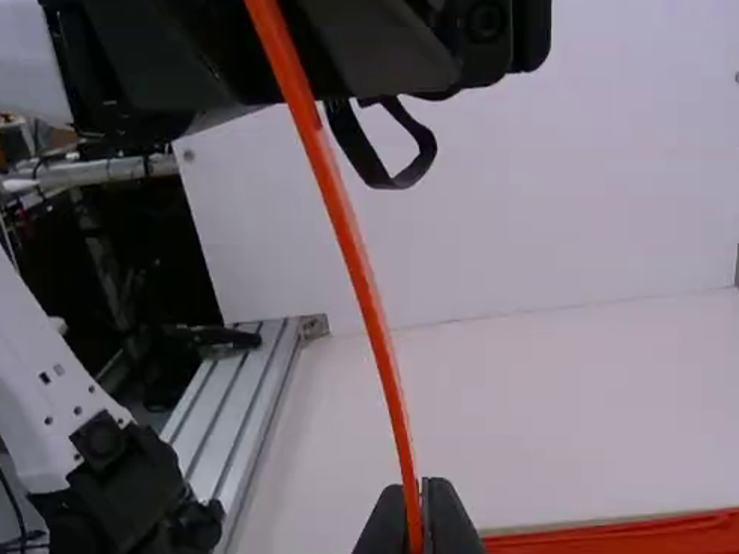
Please tell me the depth of the spot at 331,233 as seen from the camera.
a: 0.230 m b: 0.439 m c: 0.120 m d: 0.839 m
Answer: d
I'm trying to figure out if the spot at 619,101 or the spot at 155,92 is closer to the camera. Which?
a: the spot at 619,101 b: the spot at 155,92
Answer: b
Verify: the spot at 244,466 has smaller depth from the camera than the spot at 209,140.
a: Yes b: No
Answer: a
How far is the spot at 663,17 from me, looking through this camera?
a: 1.511 m b: 0.703 m
Answer: b
I want to know how far the spot at 619,101 is from the spot at 582,170.
a: 0.198 m b: 0.048 m c: 0.401 m d: 0.098 m
Answer: d
Can you tell how far the spot at 582,170 is from the camera?
a: 0.782 m b: 0.473 m
Answer: a
